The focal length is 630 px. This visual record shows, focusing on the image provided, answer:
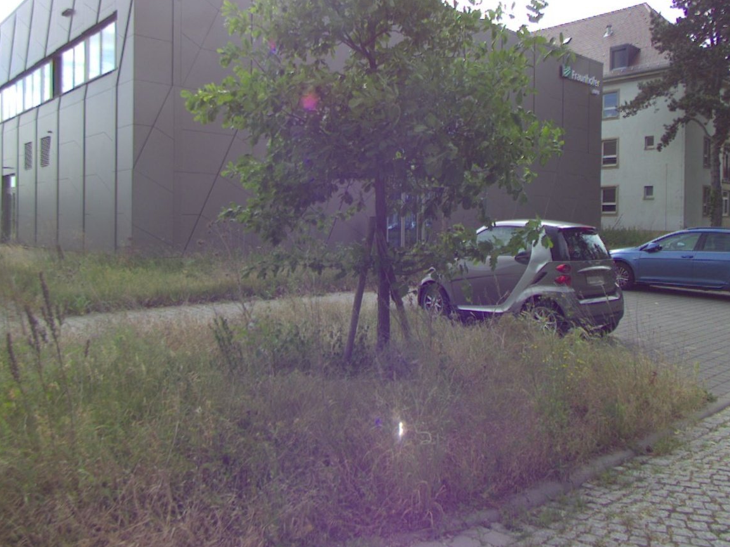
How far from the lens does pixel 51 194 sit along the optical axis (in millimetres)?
21995

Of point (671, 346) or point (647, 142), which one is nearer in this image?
point (671, 346)

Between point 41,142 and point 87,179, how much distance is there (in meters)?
5.23

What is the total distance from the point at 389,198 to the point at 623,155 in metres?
44.5

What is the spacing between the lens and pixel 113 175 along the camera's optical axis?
705 inches

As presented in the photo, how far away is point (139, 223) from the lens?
17.3 metres

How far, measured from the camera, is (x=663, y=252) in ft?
46.6

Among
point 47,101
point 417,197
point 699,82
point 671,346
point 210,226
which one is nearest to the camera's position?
point 210,226

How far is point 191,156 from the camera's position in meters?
18.2

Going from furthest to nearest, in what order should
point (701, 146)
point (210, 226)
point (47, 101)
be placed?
point (701, 146), point (47, 101), point (210, 226)

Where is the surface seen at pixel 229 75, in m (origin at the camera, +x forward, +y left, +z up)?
(4.75, 1.06, 1.48)

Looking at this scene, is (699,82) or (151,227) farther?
(699,82)

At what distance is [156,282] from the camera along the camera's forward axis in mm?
10697

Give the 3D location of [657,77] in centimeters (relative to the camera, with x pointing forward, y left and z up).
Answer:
(4178, -1903, 1236)

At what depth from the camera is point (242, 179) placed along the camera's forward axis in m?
6.75

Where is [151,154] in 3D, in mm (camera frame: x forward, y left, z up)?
(17382, 6084, 3254)

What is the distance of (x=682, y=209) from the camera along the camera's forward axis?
44.5 metres

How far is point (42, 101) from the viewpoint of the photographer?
2260 centimetres

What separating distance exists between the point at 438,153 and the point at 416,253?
1.86 meters

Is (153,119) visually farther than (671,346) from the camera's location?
Yes

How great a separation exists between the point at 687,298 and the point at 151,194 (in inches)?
532

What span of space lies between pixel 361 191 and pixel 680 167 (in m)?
43.5

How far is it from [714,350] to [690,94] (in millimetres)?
33019
